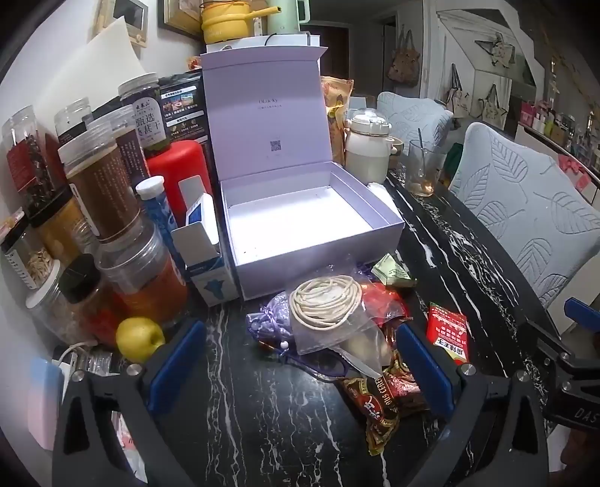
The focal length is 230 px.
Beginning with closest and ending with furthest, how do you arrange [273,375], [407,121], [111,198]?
[111,198], [273,375], [407,121]

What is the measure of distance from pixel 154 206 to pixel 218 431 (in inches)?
9.23

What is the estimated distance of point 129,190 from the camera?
16.8 cm

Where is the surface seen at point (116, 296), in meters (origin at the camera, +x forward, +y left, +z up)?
(0.189, 0.198, -0.047)

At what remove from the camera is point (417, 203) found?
42.5 cm

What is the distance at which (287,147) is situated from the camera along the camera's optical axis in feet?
1.286

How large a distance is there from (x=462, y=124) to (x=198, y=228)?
8.021ft

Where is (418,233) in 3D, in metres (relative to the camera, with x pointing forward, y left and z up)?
(0.354, -0.204, 0.034)

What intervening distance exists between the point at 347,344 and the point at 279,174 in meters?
0.330

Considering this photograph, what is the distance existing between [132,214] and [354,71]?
3968 millimetres

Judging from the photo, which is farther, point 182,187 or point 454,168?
point 454,168

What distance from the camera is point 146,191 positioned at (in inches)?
7.61

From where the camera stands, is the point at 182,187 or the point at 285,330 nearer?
the point at 285,330

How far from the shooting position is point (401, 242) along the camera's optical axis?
33.9 cm

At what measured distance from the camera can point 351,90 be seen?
338mm

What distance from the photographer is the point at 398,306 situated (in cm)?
22.2

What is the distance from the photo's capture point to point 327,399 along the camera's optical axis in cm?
18.3

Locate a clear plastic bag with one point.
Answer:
[326, 305]
